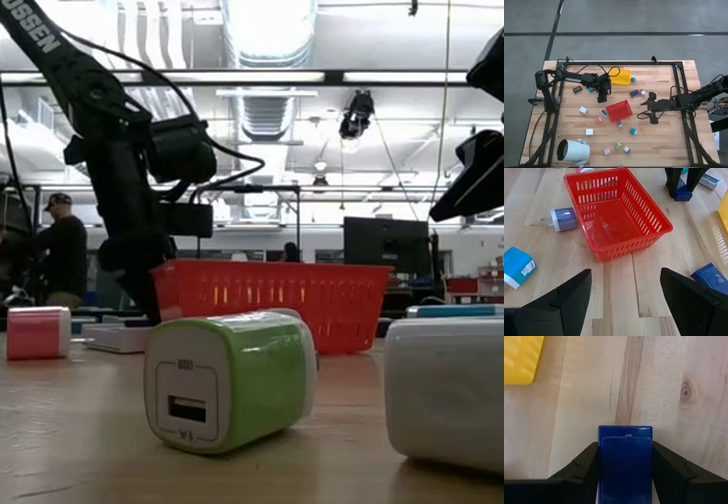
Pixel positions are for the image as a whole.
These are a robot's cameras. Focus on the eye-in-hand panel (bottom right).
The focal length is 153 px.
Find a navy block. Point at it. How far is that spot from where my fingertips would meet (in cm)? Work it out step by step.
Where the fingertips would meet: pixel (625, 447), depth ≈ 11.0 cm
Navy block: pixel (625, 461), depth ≈ 8.4 cm
Forward = object depth - fingertip depth = 8.4 - 11.0 = -2.6 cm
Right of the fingertips ≈ -0.3 cm
Down from the fingertips ≈ 0.4 cm
Straight-line distance = sqrt(forward^2 + right^2 + down^2) = sqrt((-2.6)^2 + (-0.3)^2 + 0.4^2) = 2.6 cm
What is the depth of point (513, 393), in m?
0.103
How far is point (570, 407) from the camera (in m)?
0.101
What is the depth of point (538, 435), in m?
0.103
